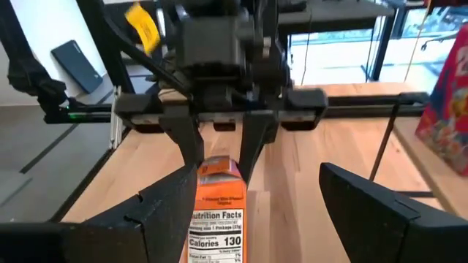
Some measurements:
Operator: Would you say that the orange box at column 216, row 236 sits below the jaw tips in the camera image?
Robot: Yes
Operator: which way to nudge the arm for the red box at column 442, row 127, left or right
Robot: Right
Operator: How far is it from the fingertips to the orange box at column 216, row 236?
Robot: 6.6 cm
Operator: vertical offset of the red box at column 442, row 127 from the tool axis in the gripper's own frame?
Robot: 2.5 cm down
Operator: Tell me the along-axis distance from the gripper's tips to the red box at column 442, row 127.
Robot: 13.4 cm
